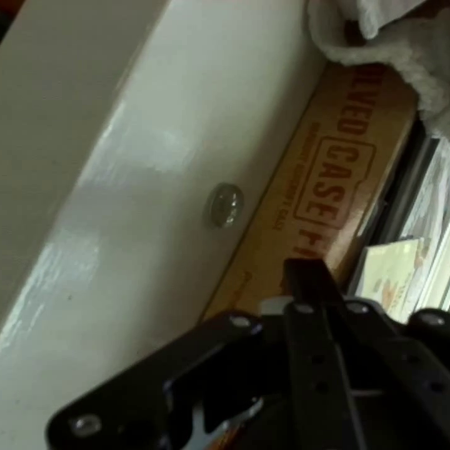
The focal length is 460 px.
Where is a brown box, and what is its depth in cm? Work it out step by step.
Position in the image: (331, 177)
Endpoints: (272, 179), (364, 225)
Size in the image = √((364 - 272)² + (225 - 179)²) = 103 px
True size ≈ 5.2 cm
Distance = focal length · true size / size in the image = 460 · 5.2 / 103 = 23.2 cm
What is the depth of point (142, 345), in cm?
18.9
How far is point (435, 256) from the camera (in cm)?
48.1
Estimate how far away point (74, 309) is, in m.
0.148
